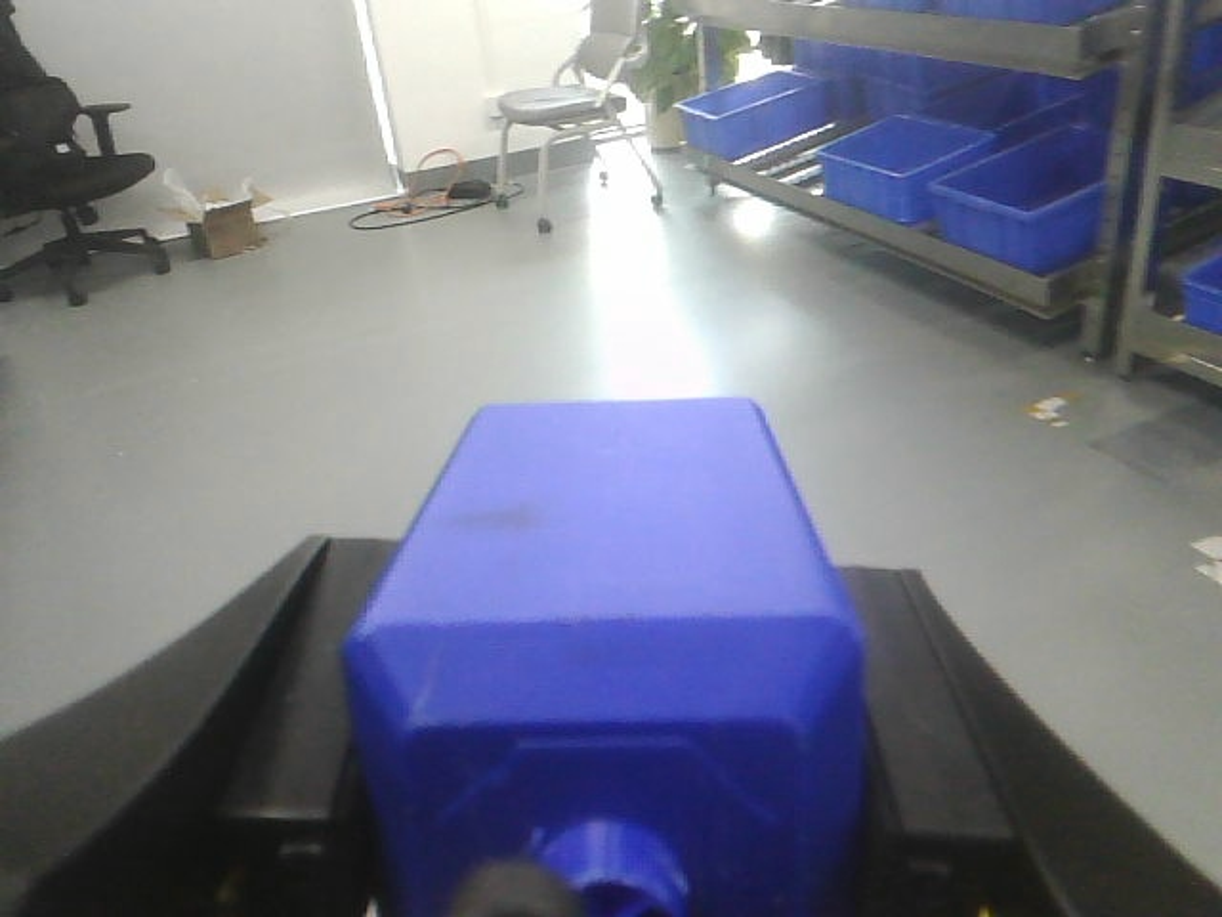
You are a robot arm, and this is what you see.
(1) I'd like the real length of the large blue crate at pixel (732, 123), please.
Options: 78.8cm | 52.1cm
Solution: 52.1cm
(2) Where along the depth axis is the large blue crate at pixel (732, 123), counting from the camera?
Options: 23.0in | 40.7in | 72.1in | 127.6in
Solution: 127.6in
